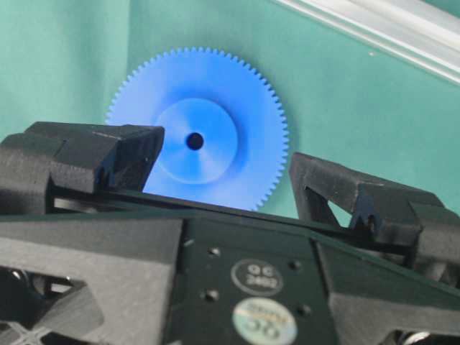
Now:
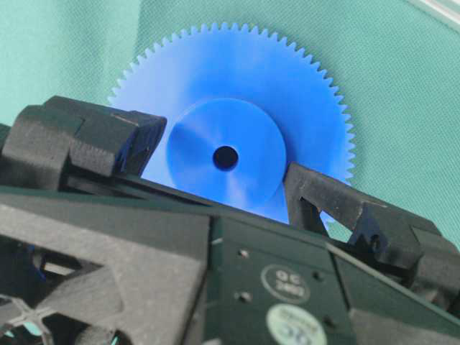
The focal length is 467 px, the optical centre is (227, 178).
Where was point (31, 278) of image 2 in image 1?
on the gripper
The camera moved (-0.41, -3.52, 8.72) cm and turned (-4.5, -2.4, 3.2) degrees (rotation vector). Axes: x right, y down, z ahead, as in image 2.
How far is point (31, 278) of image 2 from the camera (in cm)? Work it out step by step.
Match in image 1: it moves with the camera, so can't triangulate
Depth ~ 10.0 cm
